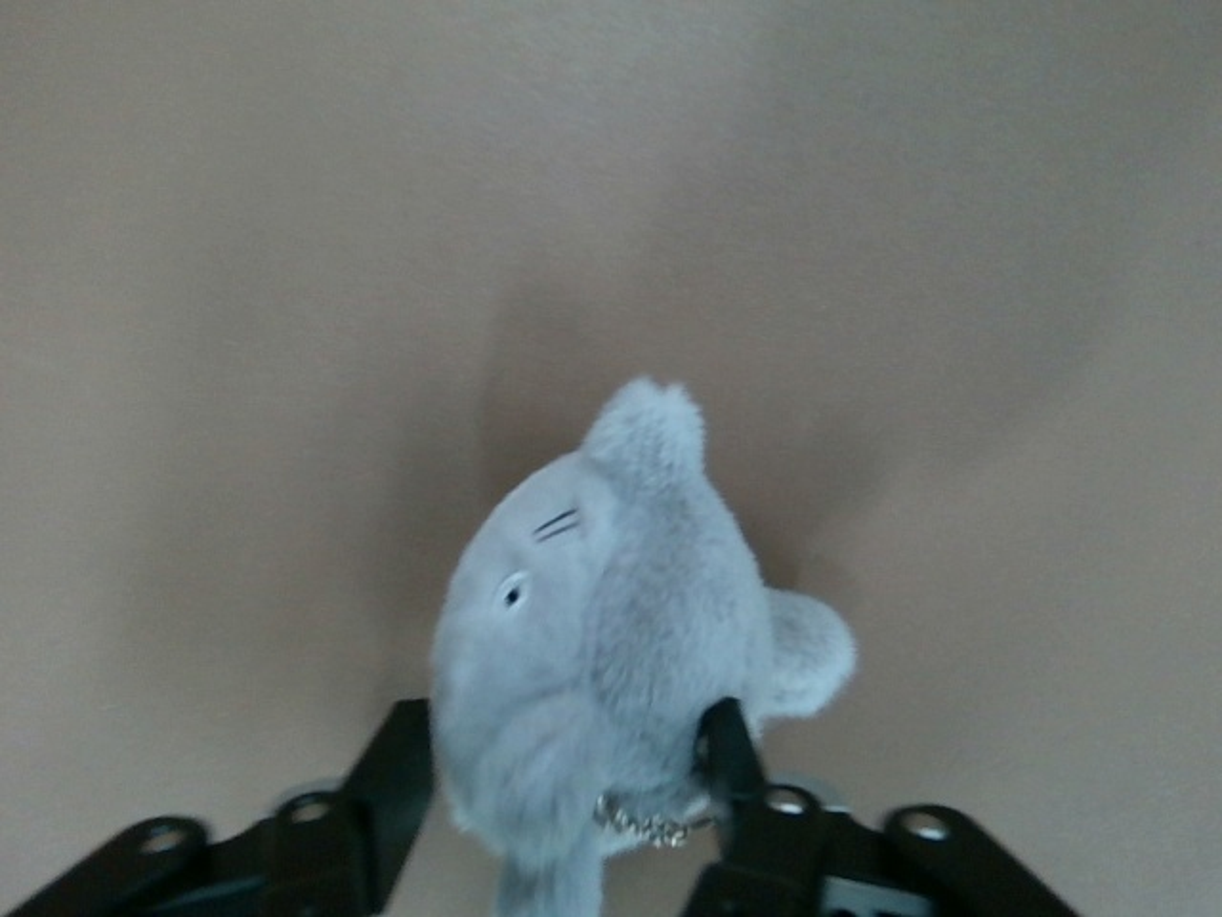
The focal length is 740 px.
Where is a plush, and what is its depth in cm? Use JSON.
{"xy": [608, 610], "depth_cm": 14.0}
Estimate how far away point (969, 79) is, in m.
0.172
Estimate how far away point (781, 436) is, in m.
0.197
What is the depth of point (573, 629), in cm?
13.8
